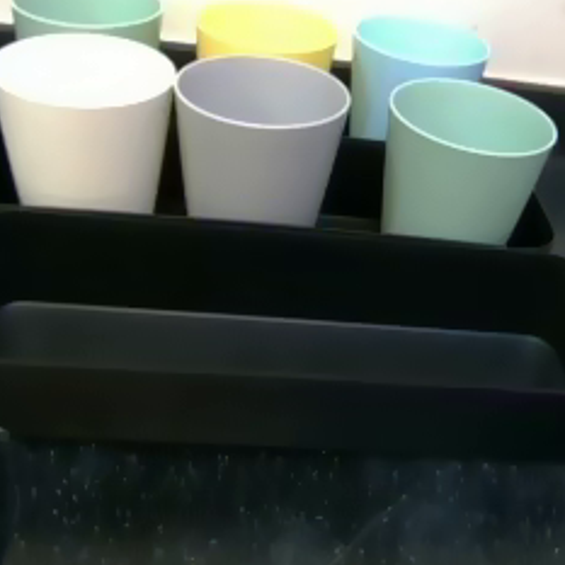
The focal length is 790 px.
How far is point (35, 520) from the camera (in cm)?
25.9
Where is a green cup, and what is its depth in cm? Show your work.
Pixel: (471, 153)
Edges: (387, 152), (541, 169)
Size in the image = √((541 - 387)² + (169 - 152)²) = 155 px
True size ≈ 7.1 cm
Distance = focal length × true size / size in the image = 790 × 7.1 / 155 = 36.2 cm
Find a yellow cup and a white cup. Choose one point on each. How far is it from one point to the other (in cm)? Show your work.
Yellow cup: pixel (246, 27), depth ≈ 46.0 cm
White cup: pixel (83, 83), depth ≈ 36.6 cm
Difference across the image ≈ 8.2 cm
Depth difference = 46.0 - 36.6 = 9.4 cm
Distance = √(difference across the image² + depth difference²) = √(8.2² + 9.4²) = 12.5 cm
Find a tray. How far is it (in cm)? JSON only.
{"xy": [137, 328], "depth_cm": 34.2}
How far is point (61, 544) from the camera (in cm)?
25.3
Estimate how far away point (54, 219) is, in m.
0.321
